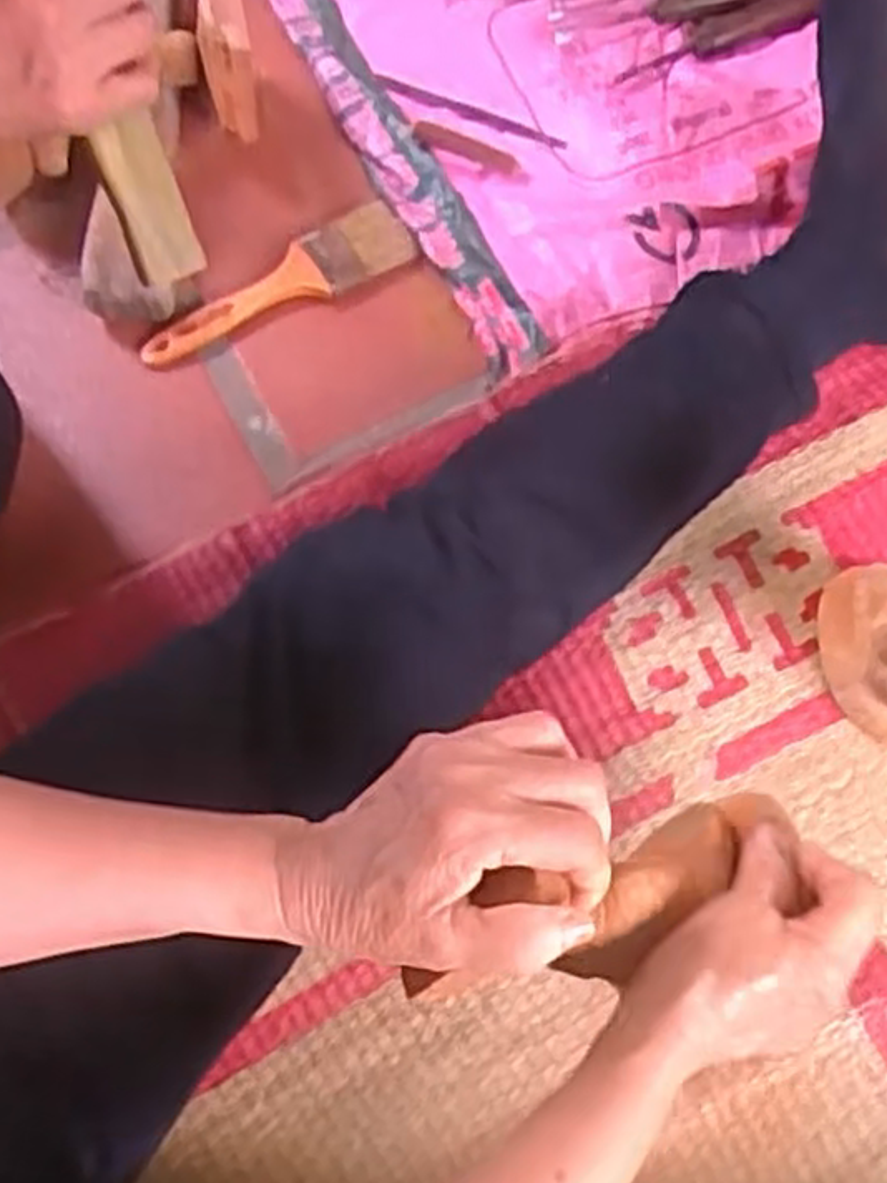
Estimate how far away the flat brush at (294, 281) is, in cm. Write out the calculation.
Edges: (140, 358), (404, 225)
Actual span parallel to the image plane ≈ 18.3 cm
Span in pixels = √((404 - 140)² + (358 - 225)²) = 296 px
Focal length ≈ 1160 px
Depth = focal length × actual span / span in pixels = 1160 × 18.3 / 296 = 71.7 cm
